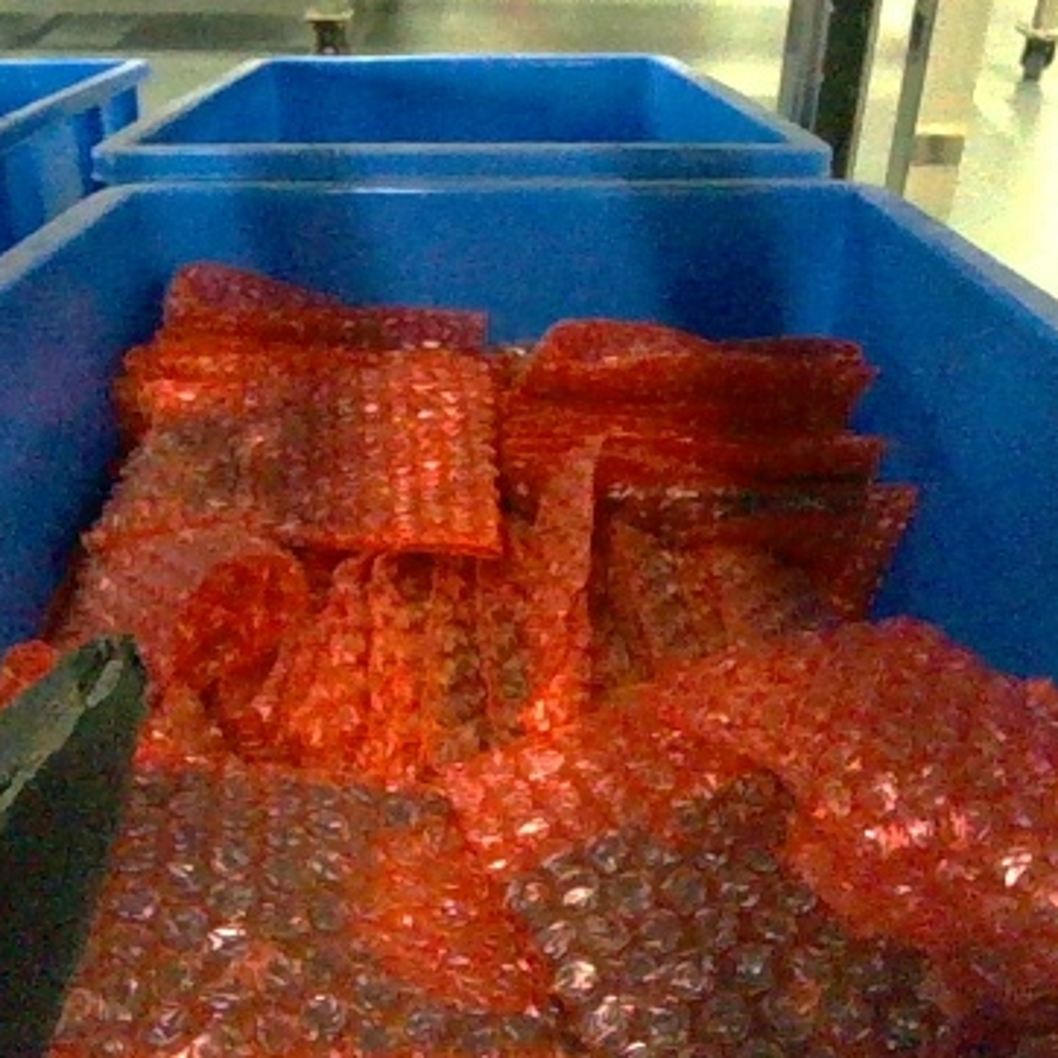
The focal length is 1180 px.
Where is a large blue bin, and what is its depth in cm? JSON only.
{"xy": [612, 115], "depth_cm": 98.1}
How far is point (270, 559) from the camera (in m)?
0.34
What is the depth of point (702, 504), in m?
0.43
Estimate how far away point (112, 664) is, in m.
0.09
